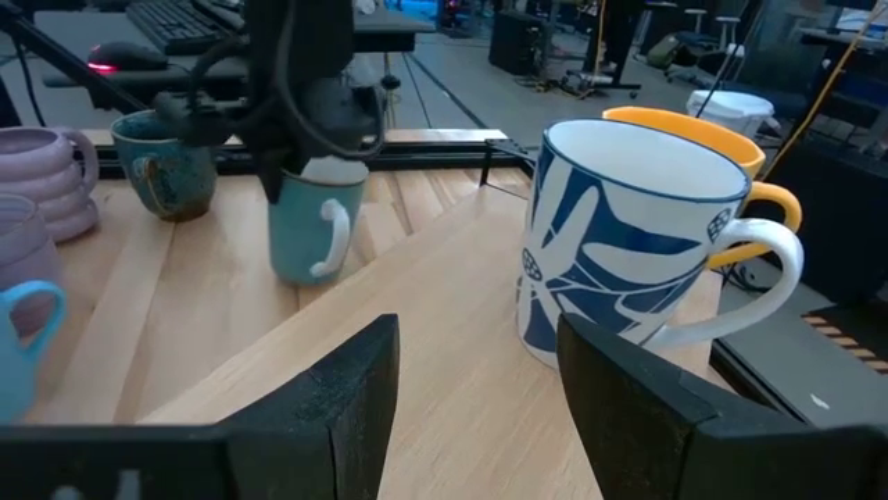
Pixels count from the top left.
1. To approach the orange mug at 688,127 from the side away from the green mug at 312,214, do I come in from the right or left, in the camera view?
right
2. Starting your eye at the green mug at 312,214 in the image and moving it to the orange mug at 688,127, does your gaze move right or left?
right
